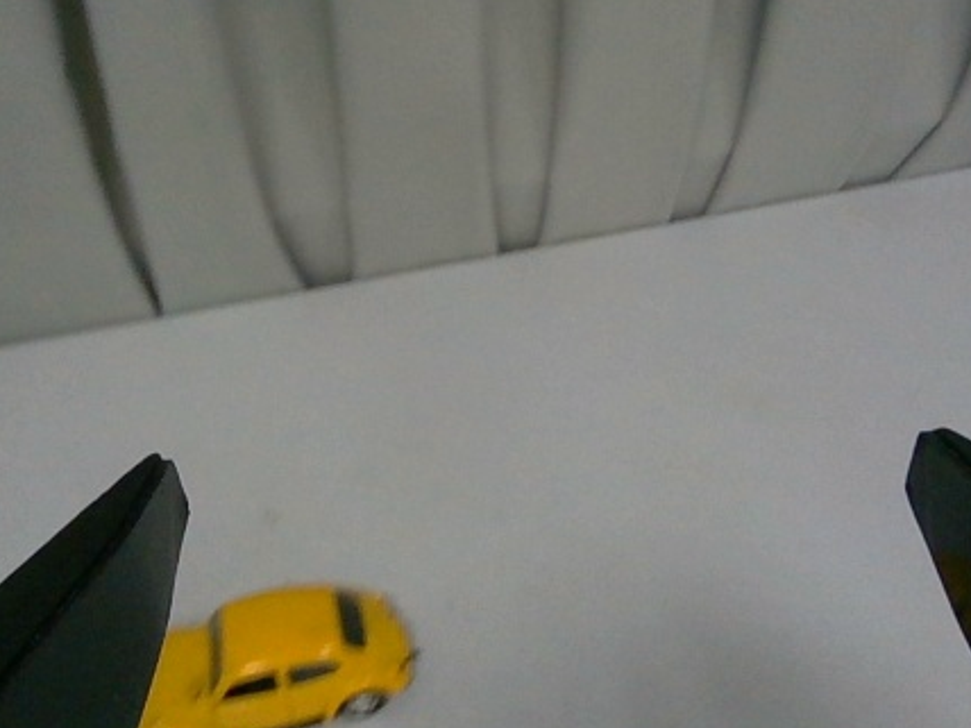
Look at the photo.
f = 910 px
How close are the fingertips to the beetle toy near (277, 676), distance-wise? approx. 26.7 centimetres
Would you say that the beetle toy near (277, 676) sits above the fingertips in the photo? no
